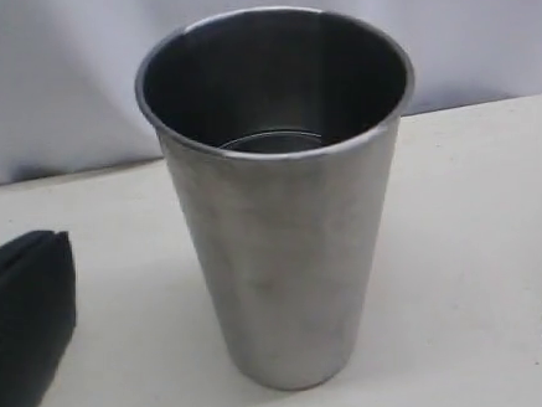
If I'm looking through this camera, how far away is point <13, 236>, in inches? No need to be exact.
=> 15 in
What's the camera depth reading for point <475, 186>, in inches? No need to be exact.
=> 14 in
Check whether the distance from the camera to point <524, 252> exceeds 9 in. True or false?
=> True
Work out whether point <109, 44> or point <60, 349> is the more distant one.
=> Point <109, 44>
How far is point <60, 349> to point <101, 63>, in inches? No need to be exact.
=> 10 in
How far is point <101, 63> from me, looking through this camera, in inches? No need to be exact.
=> 14 in
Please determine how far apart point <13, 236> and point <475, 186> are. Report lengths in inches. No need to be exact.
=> 11 in
